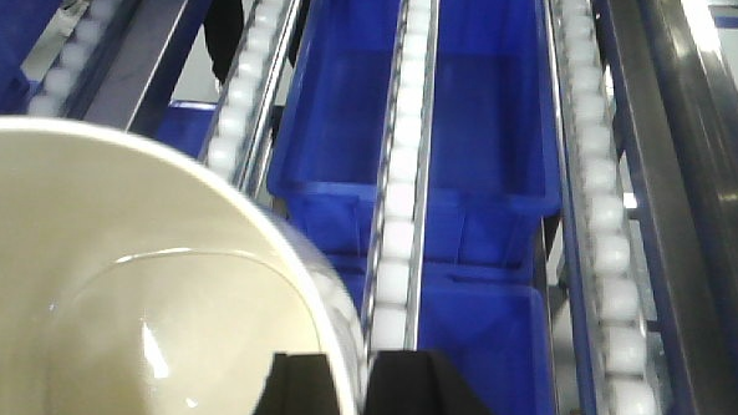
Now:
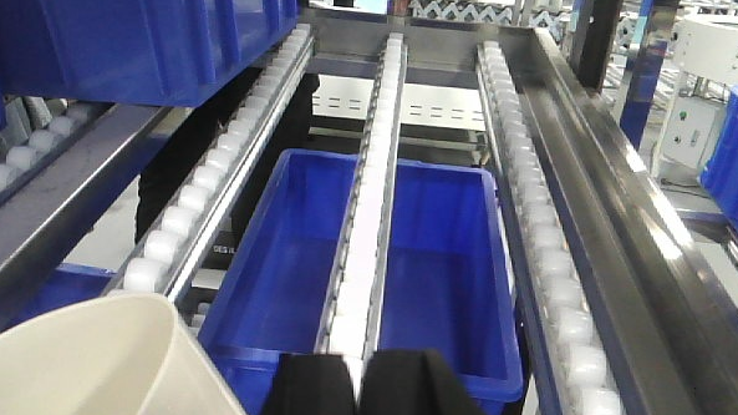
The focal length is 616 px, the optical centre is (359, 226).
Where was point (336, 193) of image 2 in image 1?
[381, 4]
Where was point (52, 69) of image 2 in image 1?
out of view
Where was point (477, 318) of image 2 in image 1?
[523, 127]
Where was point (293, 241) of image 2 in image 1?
[341, 56]
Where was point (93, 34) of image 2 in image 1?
out of view
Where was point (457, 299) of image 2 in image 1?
[504, 106]
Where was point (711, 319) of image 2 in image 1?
[727, 173]
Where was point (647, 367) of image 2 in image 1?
[665, 212]
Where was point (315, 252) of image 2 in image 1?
[364, 66]
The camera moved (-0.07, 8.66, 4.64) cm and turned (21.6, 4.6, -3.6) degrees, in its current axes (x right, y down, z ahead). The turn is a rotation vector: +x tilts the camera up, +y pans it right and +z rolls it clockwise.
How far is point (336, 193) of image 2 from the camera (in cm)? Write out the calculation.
Match in image 1: (381, 4)
Lens distortion: small
Without the rotation = (381, 4) rotated by (-21.6, -4.6, 3.6) degrees = (337, 245)
Disparity in y = 245 - 193 = 52 px
Pixels from centre = 245 - 226 = 19 px
Depth = (focal length * move down - pixels from centre * move ahead) / disparity = (616 * 8.66 - 19 * 4.64) / 52 = (5334.56 - 88.16) / 52 = 5246.4 / 52 = 100.9 cm
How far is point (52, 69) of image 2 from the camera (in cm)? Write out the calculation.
Match in image 1: out of view, so can't triangulate
Depth: about 58.9 cm
